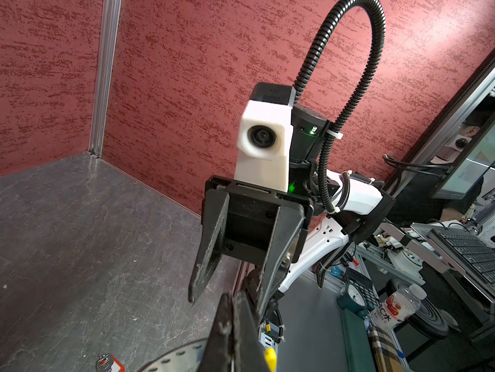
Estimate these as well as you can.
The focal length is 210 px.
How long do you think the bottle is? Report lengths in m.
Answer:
about 0.175 meters
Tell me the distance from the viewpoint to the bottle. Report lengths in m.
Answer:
about 0.648 meters
